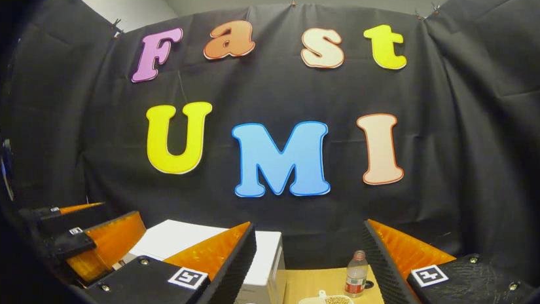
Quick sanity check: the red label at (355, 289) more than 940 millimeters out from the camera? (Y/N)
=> N.
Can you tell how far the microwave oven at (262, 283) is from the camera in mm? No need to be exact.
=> 331 millimeters.
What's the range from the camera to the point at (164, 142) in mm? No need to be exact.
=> 750 millimeters.
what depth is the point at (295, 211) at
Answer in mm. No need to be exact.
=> 720 millimeters.
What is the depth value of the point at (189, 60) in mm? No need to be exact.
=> 760 millimeters.
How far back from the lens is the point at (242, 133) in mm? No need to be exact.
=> 744 millimeters.
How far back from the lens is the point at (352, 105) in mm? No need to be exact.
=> 711 millimeters.
